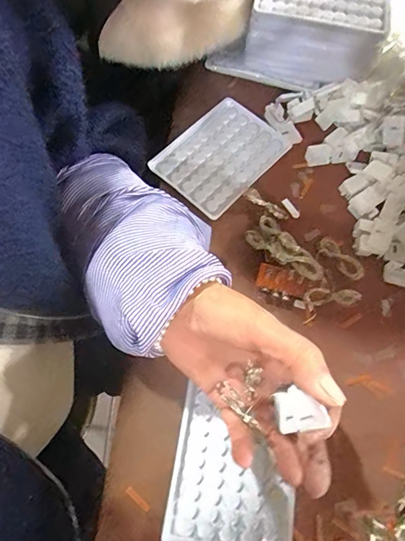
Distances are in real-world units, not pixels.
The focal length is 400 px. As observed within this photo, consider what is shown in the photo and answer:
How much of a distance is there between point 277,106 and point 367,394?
12.37 inches

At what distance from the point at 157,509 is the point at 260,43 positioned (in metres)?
0.440

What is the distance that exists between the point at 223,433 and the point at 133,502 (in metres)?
0.085

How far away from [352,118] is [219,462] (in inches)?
14.23

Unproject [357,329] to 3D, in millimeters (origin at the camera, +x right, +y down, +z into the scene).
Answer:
(141, 54, 365)

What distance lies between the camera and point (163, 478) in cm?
31.1

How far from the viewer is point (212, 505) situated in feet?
1.002

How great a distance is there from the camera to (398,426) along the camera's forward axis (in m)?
0.336

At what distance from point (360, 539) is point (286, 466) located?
112mm

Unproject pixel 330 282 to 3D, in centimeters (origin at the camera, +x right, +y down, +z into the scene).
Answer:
(11.4, 1.0, 35.5)

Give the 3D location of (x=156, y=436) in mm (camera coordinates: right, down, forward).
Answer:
(-37, 134, 324)

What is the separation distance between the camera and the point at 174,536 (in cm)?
29.2

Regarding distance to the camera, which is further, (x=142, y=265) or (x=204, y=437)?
(x=204, y=437)

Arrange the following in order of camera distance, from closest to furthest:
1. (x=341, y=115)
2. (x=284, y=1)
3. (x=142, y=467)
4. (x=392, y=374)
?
(x=142, y=467) → (x=392, y=374) → (x=284, y=1) → (x=341, y=115)

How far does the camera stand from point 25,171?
268 mm

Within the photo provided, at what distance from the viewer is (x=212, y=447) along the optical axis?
319mm

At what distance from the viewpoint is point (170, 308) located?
0.261 meters

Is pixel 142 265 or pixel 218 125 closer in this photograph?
pixel 142 265

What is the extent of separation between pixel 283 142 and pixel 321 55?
0.304 ft

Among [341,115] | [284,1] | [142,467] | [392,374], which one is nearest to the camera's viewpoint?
[142,467]

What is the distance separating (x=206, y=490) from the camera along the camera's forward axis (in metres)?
0.308

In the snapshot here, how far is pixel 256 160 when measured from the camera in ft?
1.405
